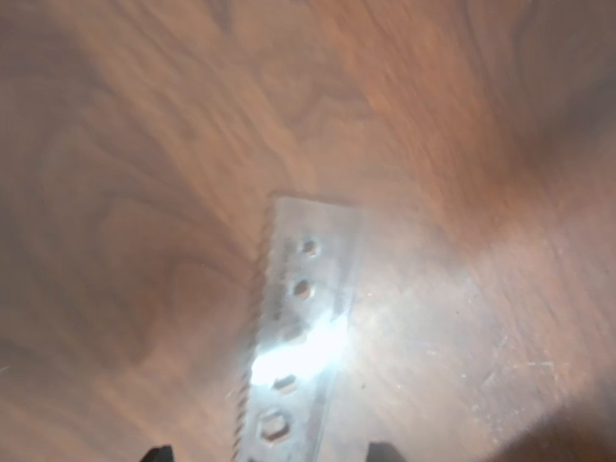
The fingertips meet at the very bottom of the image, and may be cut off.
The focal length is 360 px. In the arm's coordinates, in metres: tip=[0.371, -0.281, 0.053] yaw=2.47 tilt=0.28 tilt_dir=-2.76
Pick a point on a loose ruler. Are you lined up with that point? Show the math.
Loose ruler: pixel (291, 369)
Spot straight below the gripper: (260, 370)
Offset right in the image: about 0.012 m
Offset up in the image: about -0.001 m
Image right, in the arm's axes = (cos(yaw), sin(yaw)) = (cos(2.47), sin(2.47)) = (-0.783, 0.622)
Image up, in the arm's axes = (-sin(yaw), cos(yaw)) = (-0.622, -0.783)
Move = offset right * image right + offset up * image up = 0.012 * (-0.783, 0.622) + (-0.001) * (-0.622, -0.783) = (-0.009, 0.008) m
New position = tip + move = (0.371, -0.281) + (-0.009, 0.008) = (0.362, -0.273) m
Distance to move = sqrt((-0.009)^2 + 0.008^2) = 0.012 m
Lined up (within 0.02 m)? 0.012 < 0.02, so yes
